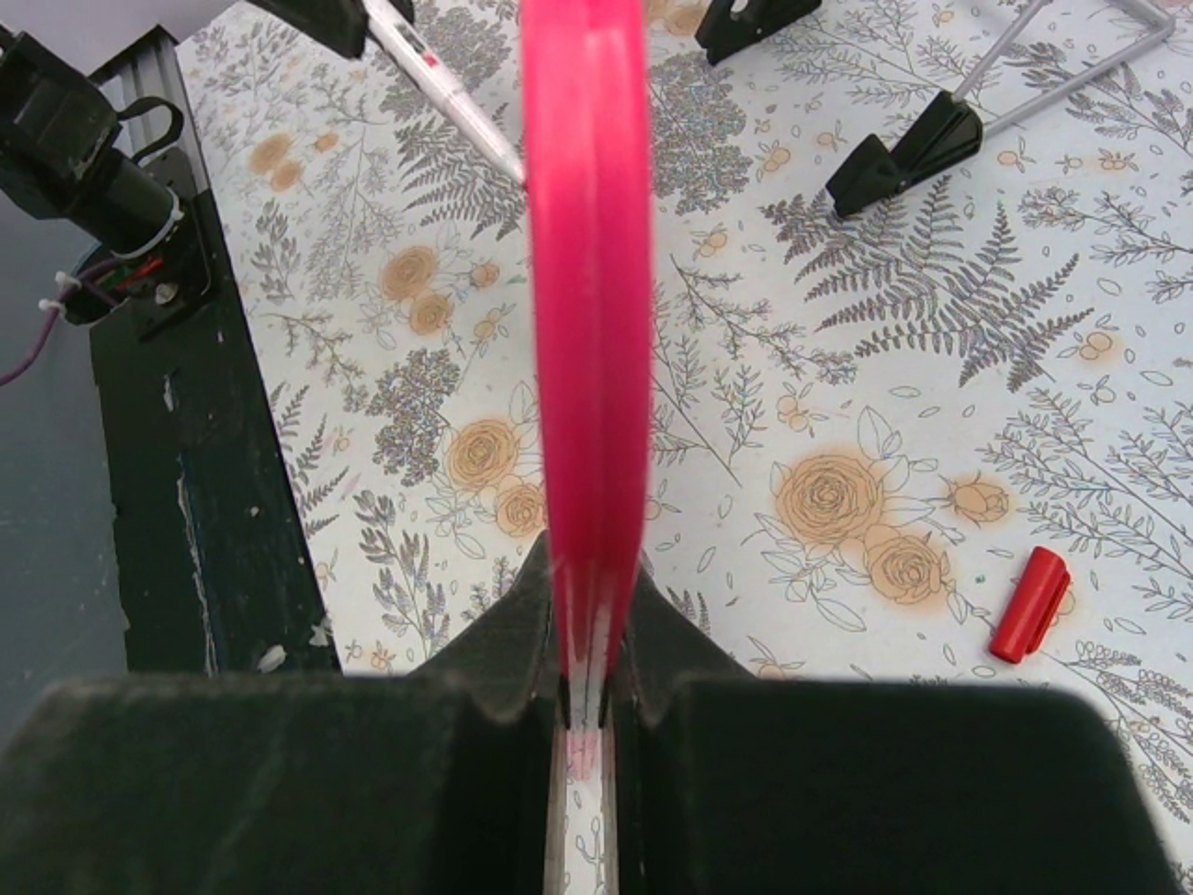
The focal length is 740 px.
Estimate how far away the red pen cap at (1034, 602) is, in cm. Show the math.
True span ≈ 4.1 cm
Edge pixels: (1008, 660), (1056, 557)
Span in the image = √((1056 - 1008)² + (660 - 557)²) = 114 px
Distance = focal length · true span / span in the image = 740 · 4.1 / 114 = 26.6 cm
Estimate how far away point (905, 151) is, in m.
0.342
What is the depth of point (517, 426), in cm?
37.4
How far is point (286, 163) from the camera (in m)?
0.548
